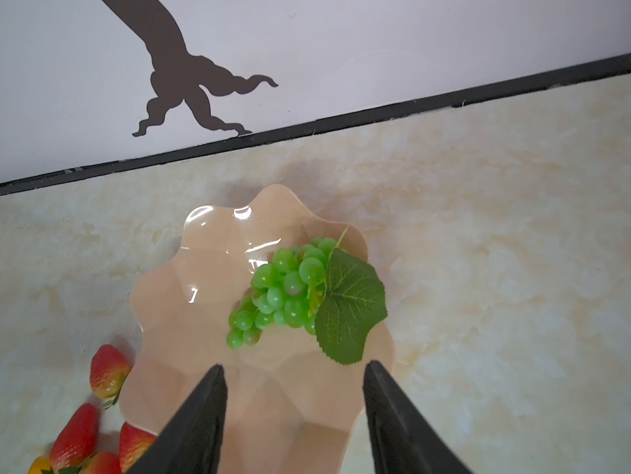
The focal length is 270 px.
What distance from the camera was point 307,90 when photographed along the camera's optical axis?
14.41 inches

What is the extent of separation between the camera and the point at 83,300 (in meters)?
0.355

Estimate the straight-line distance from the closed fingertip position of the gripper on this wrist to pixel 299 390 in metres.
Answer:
0.189

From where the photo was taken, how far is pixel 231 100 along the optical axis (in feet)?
1.210

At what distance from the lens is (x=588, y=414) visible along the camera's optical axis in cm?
23.3

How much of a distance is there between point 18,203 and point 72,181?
12.3 cm

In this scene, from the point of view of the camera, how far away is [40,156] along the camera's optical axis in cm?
43.3

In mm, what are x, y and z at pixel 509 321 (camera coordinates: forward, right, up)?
(264, 179, -73)

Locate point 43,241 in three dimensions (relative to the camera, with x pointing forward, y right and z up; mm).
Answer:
(408, -455, -8)

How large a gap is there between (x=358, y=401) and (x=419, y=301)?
11.6 centimetres

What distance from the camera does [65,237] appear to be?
0.403 meters

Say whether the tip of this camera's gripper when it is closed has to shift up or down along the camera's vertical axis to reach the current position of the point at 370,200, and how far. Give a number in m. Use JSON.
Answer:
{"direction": "up", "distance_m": 0.091}

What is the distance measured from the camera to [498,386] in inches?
9.78

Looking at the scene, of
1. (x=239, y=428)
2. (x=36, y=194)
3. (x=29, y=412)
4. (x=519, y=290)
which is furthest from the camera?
(x=36, y=194)

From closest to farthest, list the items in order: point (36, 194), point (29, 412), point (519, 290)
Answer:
point (519, 290), point (29, 412), point (36, 194)

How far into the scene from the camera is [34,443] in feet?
0.973

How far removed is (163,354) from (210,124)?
1.008 ft

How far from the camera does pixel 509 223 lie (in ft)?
0.969

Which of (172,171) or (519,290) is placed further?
(172,171)

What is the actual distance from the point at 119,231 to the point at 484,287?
486 mm

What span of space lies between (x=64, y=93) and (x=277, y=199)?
1.148 ft

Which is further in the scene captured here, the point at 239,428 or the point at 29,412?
the point at 29,412

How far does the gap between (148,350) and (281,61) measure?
1.145 feet

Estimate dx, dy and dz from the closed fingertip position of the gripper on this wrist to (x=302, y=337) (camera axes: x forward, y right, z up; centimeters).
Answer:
(19.3, -0.9, -5.3)

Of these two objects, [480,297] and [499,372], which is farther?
[480,297]

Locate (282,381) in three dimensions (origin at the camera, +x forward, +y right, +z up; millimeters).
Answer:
(275, -35, -138)

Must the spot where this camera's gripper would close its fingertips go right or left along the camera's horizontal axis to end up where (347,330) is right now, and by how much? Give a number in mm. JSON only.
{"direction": "right", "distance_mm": 28}
